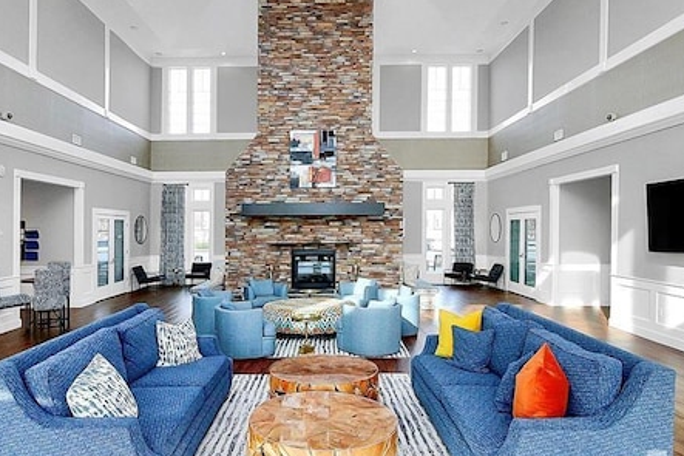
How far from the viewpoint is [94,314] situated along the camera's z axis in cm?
839

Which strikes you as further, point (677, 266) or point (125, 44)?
point (125, 44)

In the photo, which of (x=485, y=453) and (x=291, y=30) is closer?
(x=485, y=453)

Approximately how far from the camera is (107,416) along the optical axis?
8.38ft

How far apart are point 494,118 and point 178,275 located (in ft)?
29.6

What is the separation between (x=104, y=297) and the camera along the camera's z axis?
10.1 m

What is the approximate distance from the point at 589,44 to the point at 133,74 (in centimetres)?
968

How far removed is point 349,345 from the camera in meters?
5.91

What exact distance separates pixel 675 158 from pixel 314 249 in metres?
5.57

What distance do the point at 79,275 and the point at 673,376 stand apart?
30.5 ft

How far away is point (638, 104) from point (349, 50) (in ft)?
14.9

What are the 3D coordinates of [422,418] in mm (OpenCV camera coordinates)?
(617, 1476, 3955)

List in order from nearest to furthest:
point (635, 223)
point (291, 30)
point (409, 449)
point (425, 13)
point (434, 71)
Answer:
point (409, 449)
point (635, 223)
point (291, 30)
point (425, 13)
point (434, 71)

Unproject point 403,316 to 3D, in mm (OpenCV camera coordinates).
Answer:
(821, 1183, 6795)

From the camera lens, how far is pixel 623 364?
9.28 ft

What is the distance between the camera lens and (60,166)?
330 inches

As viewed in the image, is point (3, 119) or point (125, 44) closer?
point (3, 119)

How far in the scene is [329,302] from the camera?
696cm

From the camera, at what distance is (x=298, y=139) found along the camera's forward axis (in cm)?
877

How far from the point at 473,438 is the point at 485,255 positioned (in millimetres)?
10776

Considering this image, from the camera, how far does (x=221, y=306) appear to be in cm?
584

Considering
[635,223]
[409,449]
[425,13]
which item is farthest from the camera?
[425,13]

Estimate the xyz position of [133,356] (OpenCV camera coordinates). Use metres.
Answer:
(-1.52, 0.93, 3.54)
